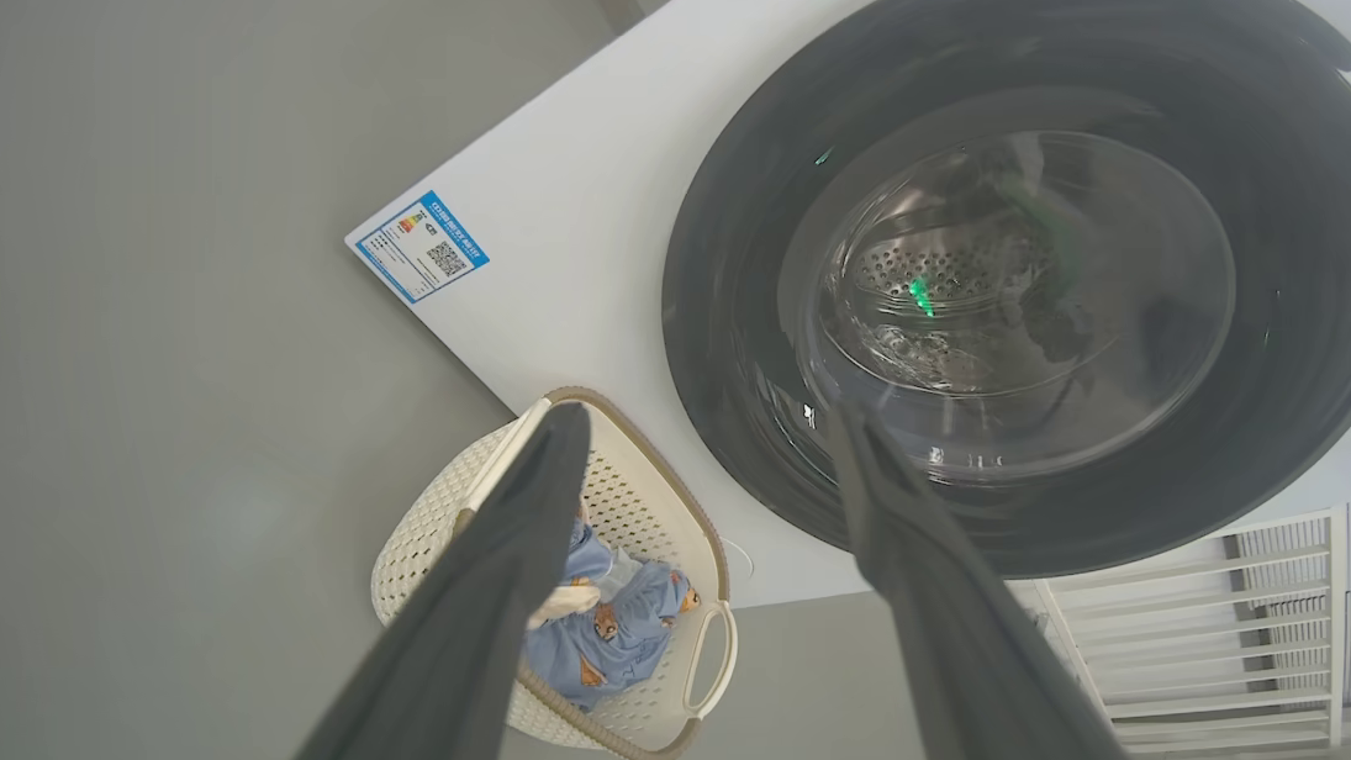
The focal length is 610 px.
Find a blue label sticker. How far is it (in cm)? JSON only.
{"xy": [422, 249], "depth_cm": 47.9}
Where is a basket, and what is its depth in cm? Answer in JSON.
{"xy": [642, 508], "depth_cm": 59.4}
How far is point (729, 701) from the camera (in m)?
0.735
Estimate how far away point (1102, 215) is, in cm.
40.0
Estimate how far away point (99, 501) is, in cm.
33.2
